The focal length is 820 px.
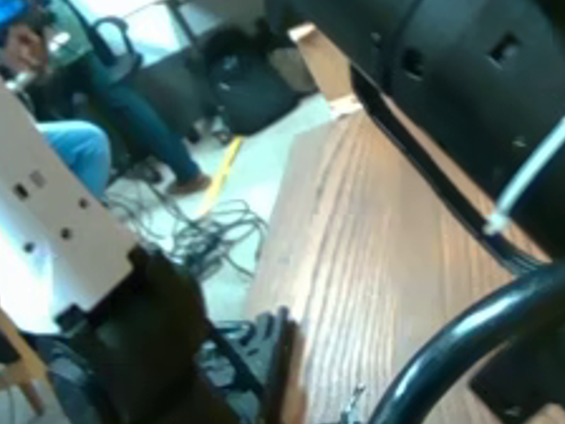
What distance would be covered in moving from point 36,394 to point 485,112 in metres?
2.42

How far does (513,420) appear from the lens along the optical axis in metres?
0.15

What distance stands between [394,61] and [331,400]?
407 millimetres

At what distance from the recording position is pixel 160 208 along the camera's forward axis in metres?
3.42

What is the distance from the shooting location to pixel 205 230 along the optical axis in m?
3.04

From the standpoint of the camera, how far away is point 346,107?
979 mm

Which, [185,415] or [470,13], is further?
[185,415]

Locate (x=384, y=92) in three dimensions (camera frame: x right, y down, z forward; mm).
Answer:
(22, -25, 170)

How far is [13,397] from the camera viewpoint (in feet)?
8.21

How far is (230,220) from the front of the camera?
3.01m

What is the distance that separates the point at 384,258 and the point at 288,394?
0.14 meters

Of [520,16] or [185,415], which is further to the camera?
[185,415]

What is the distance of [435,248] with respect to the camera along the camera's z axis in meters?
0.63

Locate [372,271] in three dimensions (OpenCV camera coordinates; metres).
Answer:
(0.073, 0.047, 0.649)

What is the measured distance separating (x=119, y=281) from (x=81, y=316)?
0.084ft

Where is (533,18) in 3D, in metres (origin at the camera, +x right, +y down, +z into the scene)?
(0.045, -0.035, 0.142)

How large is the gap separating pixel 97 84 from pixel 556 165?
3.48 metres

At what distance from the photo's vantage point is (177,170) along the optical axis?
3609mm

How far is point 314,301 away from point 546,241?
50.7cm

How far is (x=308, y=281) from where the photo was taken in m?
0.68
